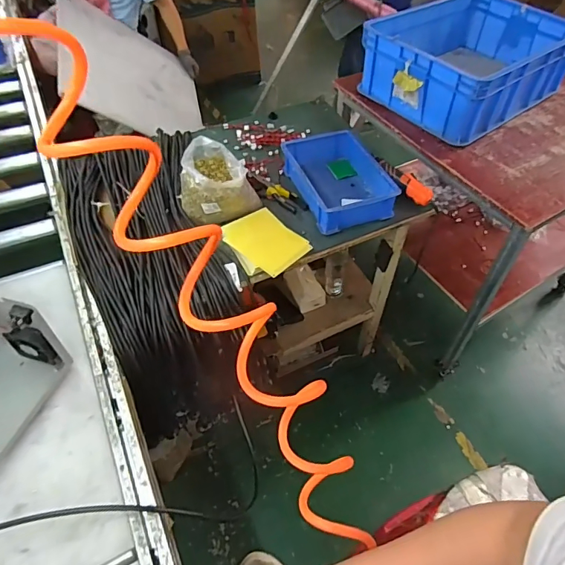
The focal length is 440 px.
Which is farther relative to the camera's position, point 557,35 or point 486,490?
point 557,35

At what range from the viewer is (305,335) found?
1388mm

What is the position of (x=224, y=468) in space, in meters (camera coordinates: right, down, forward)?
(-0.173, 0.575, 1.409)

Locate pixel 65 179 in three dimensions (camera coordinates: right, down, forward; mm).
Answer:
(-535, -259, 1139)

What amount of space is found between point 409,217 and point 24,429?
2.989 feet

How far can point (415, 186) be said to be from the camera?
1.10 meters

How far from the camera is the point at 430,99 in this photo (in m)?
1.15

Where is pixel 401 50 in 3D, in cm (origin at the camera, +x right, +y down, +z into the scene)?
(32.2, -62.6, 113.1)

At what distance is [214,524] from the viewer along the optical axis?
4.343 ft

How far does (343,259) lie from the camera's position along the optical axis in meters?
1.35

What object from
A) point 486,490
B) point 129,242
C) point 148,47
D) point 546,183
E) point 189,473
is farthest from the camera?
point 148,47

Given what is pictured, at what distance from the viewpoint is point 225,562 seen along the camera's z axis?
1.27m

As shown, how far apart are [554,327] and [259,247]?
1438 mm

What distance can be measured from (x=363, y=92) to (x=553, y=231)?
904mm

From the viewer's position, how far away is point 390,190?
105.1cm

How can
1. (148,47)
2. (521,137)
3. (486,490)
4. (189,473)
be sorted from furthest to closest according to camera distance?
1. (148,47)
2. (189,473)
3. (521,137)
4. (486,490)

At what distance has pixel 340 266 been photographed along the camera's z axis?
4.502 feet

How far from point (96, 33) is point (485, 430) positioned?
2.06 meters

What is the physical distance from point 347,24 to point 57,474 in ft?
7.67

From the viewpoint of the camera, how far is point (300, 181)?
1.08 m

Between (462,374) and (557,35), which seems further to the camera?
(462,374)

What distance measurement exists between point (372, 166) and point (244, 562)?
1115mm

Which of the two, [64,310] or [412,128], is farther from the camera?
[412,128]
